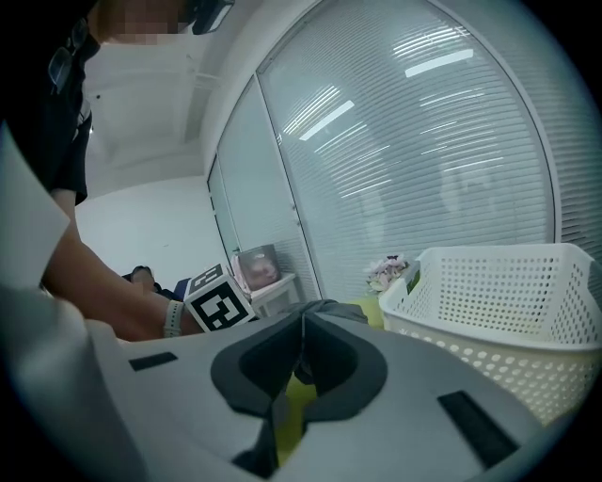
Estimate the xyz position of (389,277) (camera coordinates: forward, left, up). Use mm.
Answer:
(327, -224, -95)

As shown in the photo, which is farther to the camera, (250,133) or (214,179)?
(214,179)

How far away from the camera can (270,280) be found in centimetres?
87.4

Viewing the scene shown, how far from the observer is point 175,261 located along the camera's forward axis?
5.644 feet

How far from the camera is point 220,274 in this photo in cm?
15.1

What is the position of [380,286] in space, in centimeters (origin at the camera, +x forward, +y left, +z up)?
(32.9, -19.9, -11.8)

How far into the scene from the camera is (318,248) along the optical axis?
76.3 cm

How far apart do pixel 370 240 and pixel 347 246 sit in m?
0.113

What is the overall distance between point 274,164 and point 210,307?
0.878 metres

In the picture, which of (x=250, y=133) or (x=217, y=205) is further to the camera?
(x=217, y=205)

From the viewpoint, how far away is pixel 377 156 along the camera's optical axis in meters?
0.442

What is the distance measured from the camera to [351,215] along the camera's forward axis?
0.585 m

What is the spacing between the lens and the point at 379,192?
1.572 ft

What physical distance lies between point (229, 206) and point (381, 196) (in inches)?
61.46

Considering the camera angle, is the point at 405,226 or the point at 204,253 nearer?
the point at 405,226

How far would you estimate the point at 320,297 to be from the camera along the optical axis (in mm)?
829

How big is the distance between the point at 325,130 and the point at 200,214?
2.353 meters

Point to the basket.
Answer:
[508,292]
